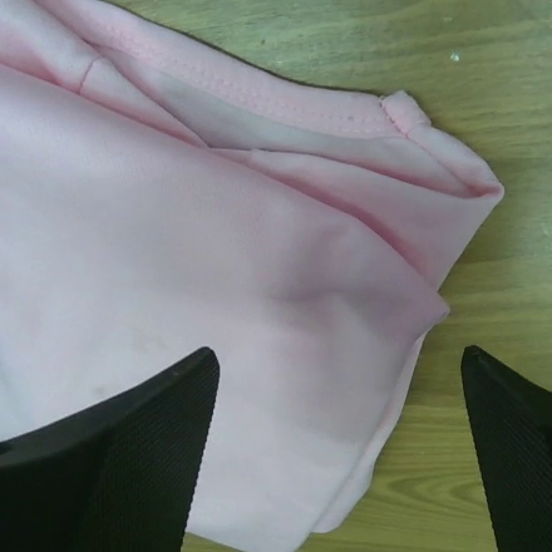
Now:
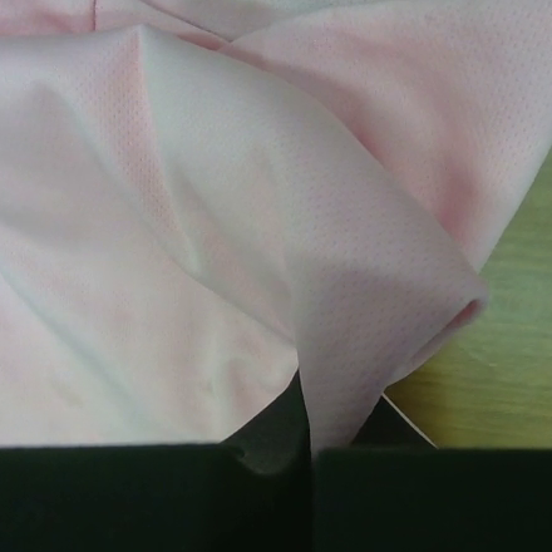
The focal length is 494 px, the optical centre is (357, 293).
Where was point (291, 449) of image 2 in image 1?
on the gripper
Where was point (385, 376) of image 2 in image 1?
moved
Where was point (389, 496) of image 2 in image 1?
on the gripper
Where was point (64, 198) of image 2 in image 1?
out of view
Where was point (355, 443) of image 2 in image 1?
on the gripper
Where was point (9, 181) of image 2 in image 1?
out of view
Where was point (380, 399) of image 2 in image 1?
on the gripper
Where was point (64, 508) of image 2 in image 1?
on the gripper
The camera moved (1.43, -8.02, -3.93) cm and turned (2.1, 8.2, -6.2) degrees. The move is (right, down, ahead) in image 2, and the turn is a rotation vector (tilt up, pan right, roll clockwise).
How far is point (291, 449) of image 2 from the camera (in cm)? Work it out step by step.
Same point in image 1: it moves with the camera, so can't triangulate
Depth ≈ 7.6 cm
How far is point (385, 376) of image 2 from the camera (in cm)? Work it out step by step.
Same point in image 1: it moved, so can't triangulate
Depth ≈ 9.7 cm
